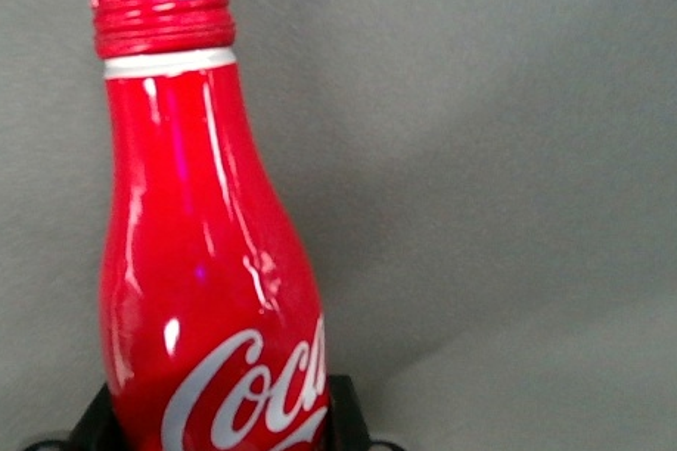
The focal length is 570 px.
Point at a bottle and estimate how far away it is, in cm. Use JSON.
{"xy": [211, 305], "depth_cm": 10.7}
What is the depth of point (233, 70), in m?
0.11
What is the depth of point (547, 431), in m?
0.18
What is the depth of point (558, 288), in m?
0.17
